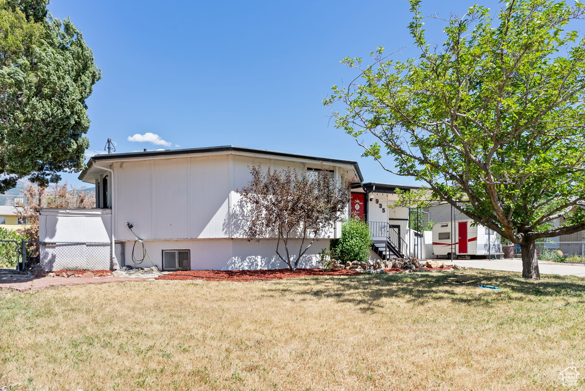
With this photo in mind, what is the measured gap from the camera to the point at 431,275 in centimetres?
1171

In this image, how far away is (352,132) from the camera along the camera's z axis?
10508 millimetres

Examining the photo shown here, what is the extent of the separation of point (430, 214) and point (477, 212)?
20.9 meters

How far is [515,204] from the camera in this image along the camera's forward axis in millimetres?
9297

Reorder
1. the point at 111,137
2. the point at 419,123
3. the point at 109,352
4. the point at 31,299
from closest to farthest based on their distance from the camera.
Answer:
the point at 109,352, the point at 31,299, the point at 419,123, the point at 111,137

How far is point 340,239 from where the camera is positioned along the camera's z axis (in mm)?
14609

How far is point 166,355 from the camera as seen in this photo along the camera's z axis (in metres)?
4.19

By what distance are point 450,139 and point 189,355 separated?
873 centimetres

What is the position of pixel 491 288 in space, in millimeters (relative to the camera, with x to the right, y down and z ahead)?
(4962, 2320, 8898)

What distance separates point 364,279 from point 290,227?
308 cm

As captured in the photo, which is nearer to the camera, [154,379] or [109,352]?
[154,379]

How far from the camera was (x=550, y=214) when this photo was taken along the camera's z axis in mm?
9625

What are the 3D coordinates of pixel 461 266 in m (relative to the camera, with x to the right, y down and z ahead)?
(7.56, 3.15, 15.88)

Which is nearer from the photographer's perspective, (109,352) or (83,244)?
(109,352)

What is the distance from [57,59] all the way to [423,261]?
1768 cm

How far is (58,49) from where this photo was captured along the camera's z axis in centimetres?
1027

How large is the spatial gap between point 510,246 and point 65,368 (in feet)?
82.3

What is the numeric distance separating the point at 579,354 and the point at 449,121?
6477mm

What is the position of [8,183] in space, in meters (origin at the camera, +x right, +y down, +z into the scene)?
(-10.26, -0.42, 12.88)

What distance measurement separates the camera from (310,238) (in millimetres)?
13773

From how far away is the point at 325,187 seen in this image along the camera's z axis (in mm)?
12398

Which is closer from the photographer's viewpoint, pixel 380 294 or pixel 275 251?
pixel 380 294

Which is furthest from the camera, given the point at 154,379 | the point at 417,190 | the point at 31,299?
the point at 417,190
